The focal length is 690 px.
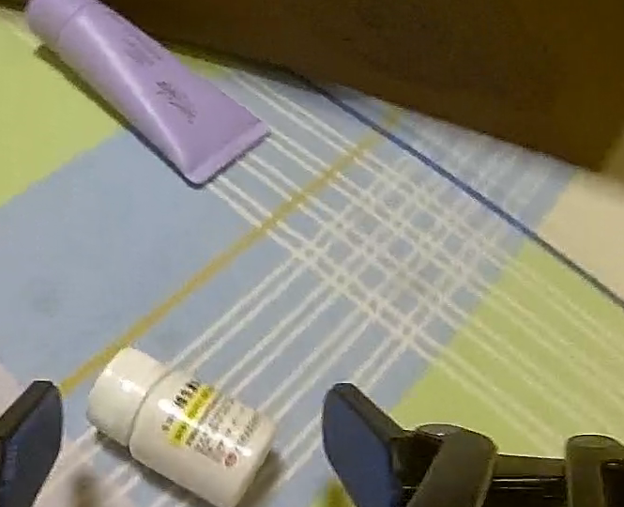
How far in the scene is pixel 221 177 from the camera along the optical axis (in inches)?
10.13

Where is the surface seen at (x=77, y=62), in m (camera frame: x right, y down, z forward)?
(-0.091, -0.076, 0.259)

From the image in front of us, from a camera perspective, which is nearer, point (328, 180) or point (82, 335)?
point (82, 335)

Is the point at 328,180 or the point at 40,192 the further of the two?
the point at 328,180

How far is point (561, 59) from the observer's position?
0.26 m

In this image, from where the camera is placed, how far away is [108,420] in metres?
0.17

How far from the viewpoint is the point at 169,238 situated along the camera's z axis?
0.24m

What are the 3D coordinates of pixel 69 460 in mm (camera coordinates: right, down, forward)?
(-66, 59, 183)

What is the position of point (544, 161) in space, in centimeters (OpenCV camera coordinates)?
(10.2, -3.9, 29.3)

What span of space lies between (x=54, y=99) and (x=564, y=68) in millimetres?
204

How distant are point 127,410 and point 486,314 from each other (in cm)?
13.0

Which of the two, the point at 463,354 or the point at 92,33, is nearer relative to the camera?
the point at 463,354

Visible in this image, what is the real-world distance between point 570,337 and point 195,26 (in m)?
0.20

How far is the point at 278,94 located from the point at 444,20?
0.255 feet

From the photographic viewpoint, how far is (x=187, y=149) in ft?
0.83

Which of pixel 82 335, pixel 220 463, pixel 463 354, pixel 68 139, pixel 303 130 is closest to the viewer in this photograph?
pixel 220 463

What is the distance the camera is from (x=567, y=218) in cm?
27.7

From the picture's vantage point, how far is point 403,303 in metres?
0.24

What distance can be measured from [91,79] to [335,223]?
0.362 feet

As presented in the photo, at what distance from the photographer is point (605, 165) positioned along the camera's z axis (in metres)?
0.30

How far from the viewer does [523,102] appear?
0.28 m

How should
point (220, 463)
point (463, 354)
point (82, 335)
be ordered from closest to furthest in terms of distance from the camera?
point (220, 463) → point (82, 335) → point (463, 354)

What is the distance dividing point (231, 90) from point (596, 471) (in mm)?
236
